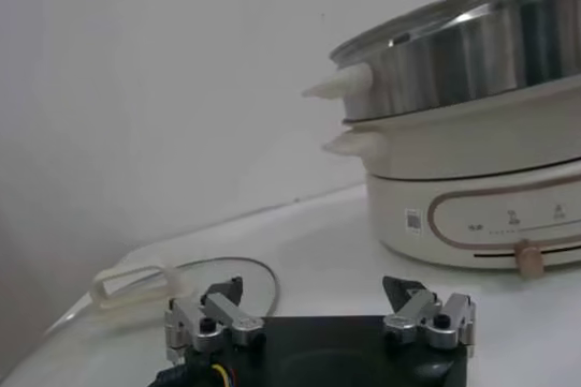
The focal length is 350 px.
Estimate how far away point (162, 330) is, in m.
0.363
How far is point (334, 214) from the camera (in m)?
0.568
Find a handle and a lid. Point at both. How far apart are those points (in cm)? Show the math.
Handle: pixel (106, 300), depth: about 38.5 cm
Lid: pixel (100, 354), depth: about 34.9 cm
Offset in the image plane: about 4.5 cm
Depth offset = 38.5 - 34.9 = 3.6 cm
Total distance = sqrt(offset in the image plane^2 + depth offset^2) = sqrt(4.5^2 + 3.6^2) = 5.8 cm
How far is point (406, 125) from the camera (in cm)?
29.0
